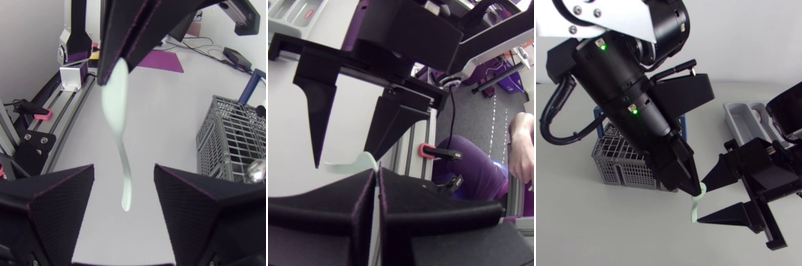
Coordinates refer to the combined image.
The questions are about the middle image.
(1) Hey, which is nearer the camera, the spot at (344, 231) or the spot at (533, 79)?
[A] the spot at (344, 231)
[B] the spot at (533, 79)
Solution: [A] the spot at (344, 231)
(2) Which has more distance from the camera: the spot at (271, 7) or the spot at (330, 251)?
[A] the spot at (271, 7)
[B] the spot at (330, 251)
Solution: [A] the spot at (271, 7)
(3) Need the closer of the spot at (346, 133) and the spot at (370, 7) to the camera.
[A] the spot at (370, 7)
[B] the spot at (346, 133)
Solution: [A] the spot at (370, 7)
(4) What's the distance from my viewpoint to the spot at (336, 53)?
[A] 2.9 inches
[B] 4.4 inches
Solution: [B] 4.4 inches
